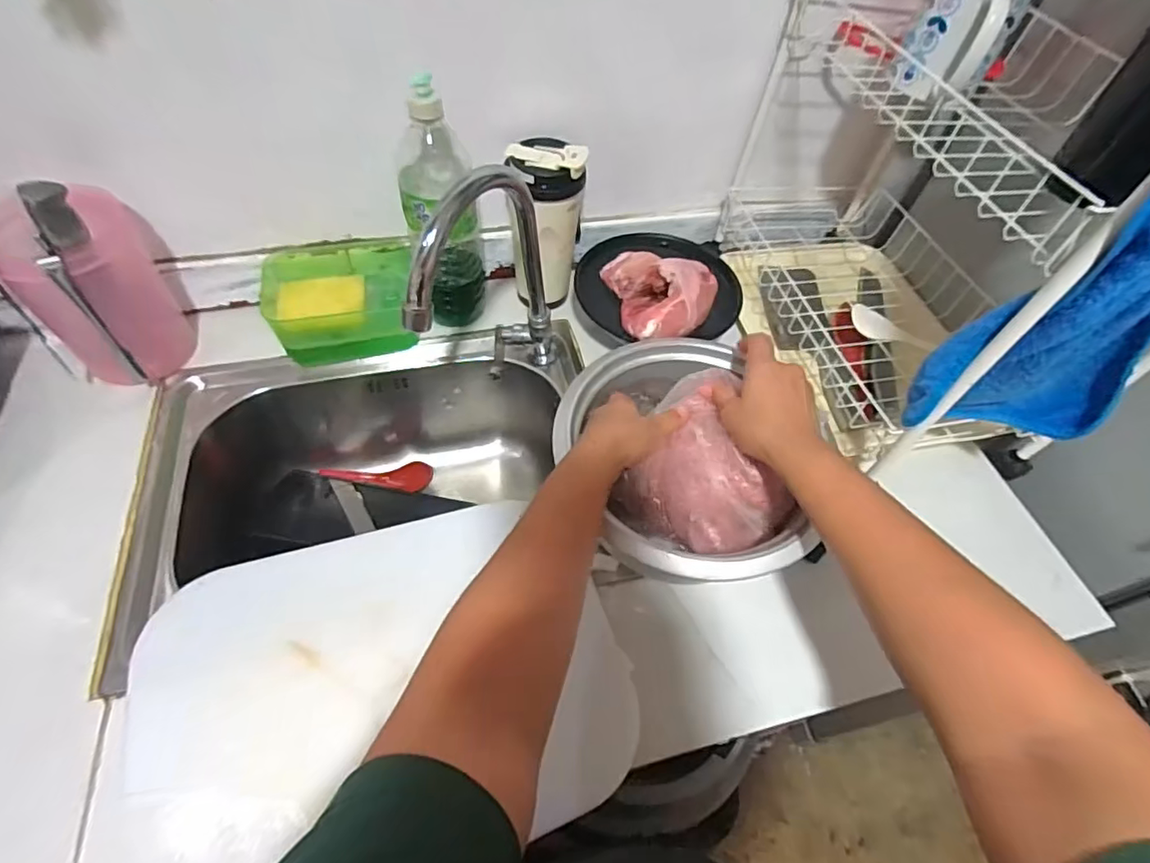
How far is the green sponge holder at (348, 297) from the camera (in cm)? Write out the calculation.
Opposite edges: (259, 300), (405, 300)
Actual span across the line of sight ≈ 17.3 cm
Span in the image = 405 − 259 = 146 px
Focal length ≈ 560 px
Distance = focal length × actual span / span in the image = 560 × 17.3 / 146 = 66.4 cm
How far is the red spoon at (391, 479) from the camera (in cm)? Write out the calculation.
Opposite edges: (318, 473), (433, 473)
Actual span across the line of sight ≈ 15.4 cm
Span in the image = 433 − 318 = 115 px
Distance = focal length × actual span / span in the image = 560 × 15.4 / 115 = 75.0 cm
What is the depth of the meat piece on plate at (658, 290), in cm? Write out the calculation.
Opposite edges: (602, 279), (716, 279)
Actual span across the line of sight ≈ 12.6 cm
Span in the image = 716 − 602 = 114 px
Distance = focal length × actual span / span in the image = 560 × 12.6 / 114 = 61.9 cm
